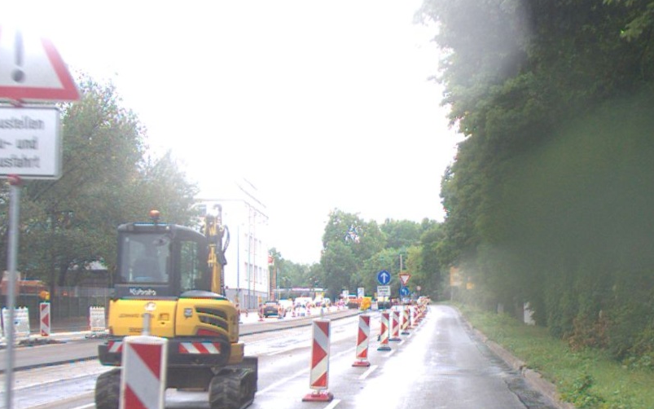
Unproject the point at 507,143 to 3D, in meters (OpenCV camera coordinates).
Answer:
(6.98, -2.25, 50.59)

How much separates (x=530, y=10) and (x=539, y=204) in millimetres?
26136

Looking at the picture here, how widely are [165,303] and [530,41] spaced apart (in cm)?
802

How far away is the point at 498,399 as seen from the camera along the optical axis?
20869mm

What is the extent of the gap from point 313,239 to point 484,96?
3138 cm

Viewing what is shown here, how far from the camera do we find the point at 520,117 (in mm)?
46106

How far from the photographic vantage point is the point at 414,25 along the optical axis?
26196 mm

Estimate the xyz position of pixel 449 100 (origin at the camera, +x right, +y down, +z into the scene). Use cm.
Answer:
(518, -416, 5562)

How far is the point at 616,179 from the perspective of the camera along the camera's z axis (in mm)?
37903

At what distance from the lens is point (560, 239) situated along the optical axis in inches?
1867

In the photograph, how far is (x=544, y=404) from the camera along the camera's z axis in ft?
64.8

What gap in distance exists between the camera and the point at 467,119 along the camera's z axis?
57.1 metres

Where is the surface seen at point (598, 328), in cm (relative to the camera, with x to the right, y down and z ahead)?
(736, 320, 3518)

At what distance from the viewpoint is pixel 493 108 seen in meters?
46.4

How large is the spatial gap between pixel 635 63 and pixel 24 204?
58.2 m

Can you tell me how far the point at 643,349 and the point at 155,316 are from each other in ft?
39.9

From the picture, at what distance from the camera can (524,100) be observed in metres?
49.9
